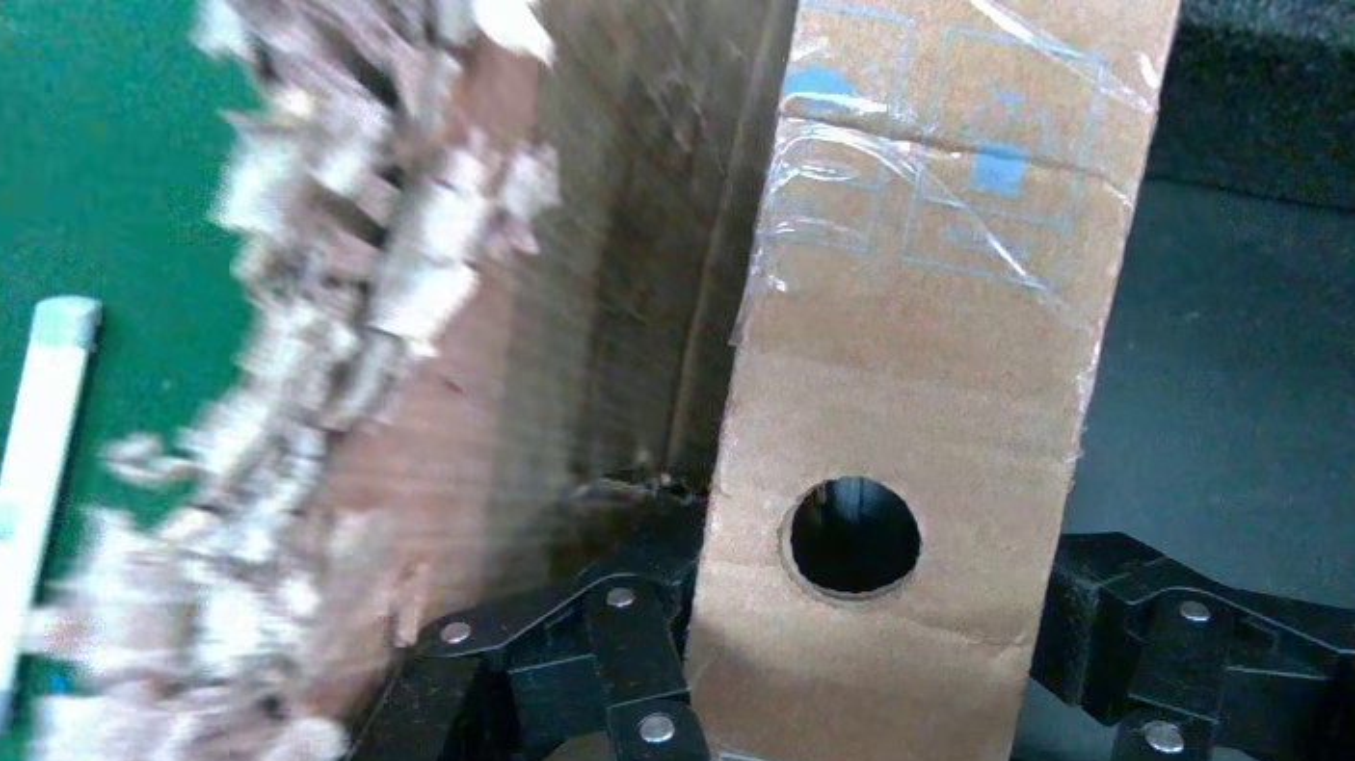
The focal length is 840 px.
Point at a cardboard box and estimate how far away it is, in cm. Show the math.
Position in the image: (966, 104)
Opposite edges: (732, 388), (1076, 455)
Apparent size = sqrt((1076 - 732)^2 + (455 - 388)^2) = 350 px
Physical size ≈ 5.2 cm
Distance = focal length * physical size / apparent size = 840 * 5.2 / 350 = 12.5 cm
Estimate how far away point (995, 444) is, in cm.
12.4
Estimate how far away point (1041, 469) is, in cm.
12.3
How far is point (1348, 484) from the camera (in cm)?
30.0
